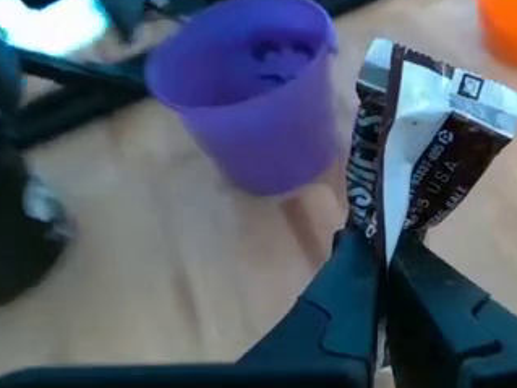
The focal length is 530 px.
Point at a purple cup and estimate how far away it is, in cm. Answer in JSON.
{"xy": [237, 72], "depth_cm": 49.2}
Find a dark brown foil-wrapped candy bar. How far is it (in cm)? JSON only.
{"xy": [440, 116], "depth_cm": 9.3}
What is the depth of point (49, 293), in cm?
43.3
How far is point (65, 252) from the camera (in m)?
0.46
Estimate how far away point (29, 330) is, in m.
0.41
